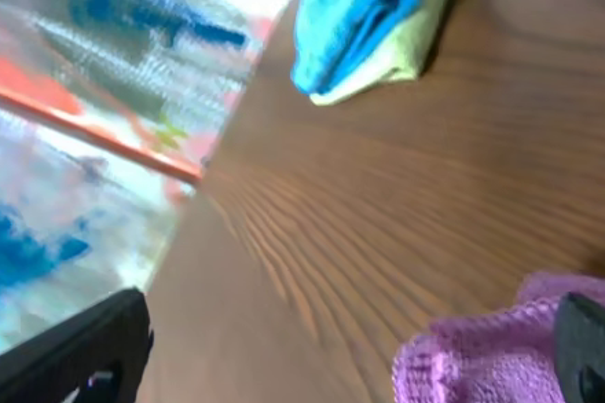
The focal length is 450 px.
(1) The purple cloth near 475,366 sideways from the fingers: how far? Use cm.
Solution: Right 3.9 centimetres
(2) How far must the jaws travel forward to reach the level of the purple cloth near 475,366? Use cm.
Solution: 2.6 centimetres
